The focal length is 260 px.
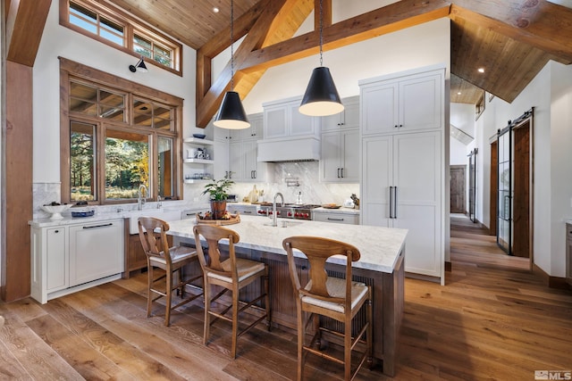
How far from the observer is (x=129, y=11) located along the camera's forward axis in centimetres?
412

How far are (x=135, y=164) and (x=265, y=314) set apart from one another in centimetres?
356

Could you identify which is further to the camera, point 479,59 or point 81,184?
point 479,59

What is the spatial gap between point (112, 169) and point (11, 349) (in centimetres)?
261

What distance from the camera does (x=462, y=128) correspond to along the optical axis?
9883 mm

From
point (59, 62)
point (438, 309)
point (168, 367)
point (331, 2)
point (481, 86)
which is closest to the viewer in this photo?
point (168, 367)

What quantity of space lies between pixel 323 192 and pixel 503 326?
10.2 feet

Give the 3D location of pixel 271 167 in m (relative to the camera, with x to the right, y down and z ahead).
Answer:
(-0.31, -0.49, 5.34)

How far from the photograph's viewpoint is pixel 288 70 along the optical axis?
5418 millimetres

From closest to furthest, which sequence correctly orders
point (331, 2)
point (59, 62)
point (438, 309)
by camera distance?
point (438, 309), point (59, 62), point (331, 2)

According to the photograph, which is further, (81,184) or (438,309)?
(81,184)

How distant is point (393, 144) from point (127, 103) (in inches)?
166

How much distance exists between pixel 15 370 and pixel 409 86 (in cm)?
480

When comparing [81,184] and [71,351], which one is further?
[81,184]

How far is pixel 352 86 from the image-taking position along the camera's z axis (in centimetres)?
466

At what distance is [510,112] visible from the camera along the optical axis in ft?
16.0

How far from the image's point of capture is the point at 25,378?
1.77 meters

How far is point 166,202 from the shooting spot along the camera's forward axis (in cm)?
471

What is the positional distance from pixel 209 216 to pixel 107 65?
305 cm

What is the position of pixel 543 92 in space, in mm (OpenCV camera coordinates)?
(3444, -1313, 3410)

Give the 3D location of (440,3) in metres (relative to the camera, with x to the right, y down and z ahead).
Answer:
(1.90, -2.31, 3.15)

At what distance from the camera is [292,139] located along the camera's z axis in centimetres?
455

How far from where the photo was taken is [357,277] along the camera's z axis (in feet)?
6.41
